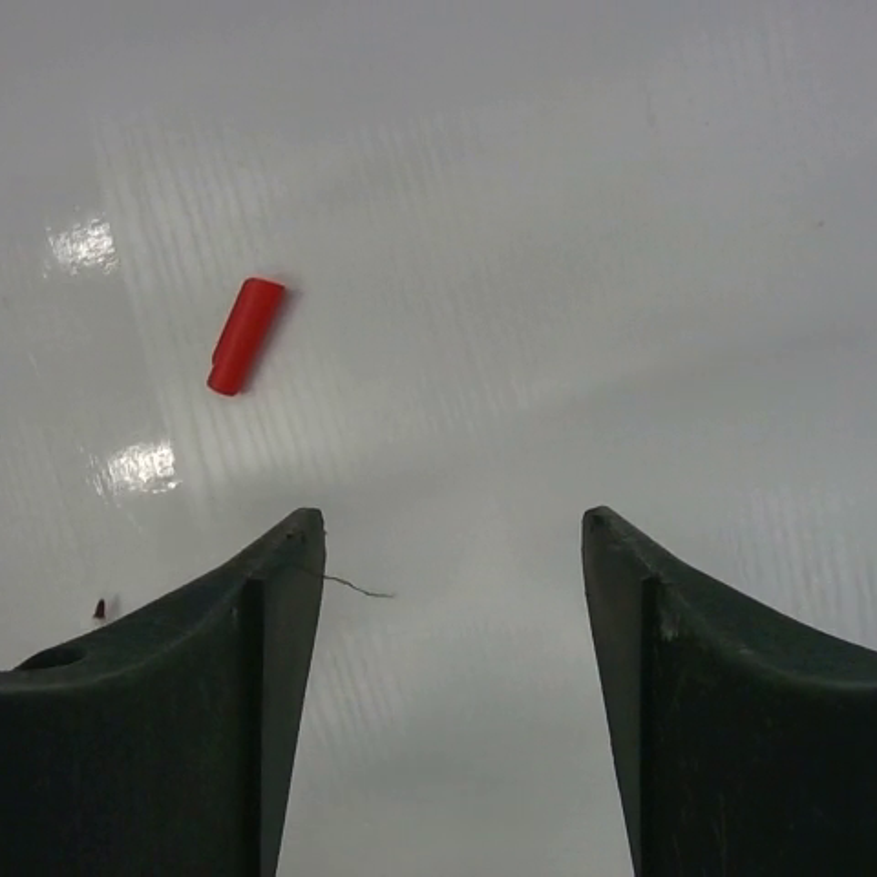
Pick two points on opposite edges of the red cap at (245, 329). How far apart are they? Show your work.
Actual size ≈ 4.1 cm
Edges: (218, 392), (268, 280)
Apparent size = sqrt((268 - 218)^2 + (392 - 280)^2) = 123 px
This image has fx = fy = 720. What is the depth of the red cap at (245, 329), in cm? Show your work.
Distance from the camera = focal length * actual size / apparent size = 720 * 4.1 / 123 = 24.0 cm
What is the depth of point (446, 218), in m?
0.230
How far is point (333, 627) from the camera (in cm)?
25.5
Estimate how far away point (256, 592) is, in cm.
9.9
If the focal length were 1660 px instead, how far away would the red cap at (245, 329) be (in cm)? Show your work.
Distance from the camera = focal length * actual size / apparent size = 1660 * 4.1 / 123 = 55.3 cm
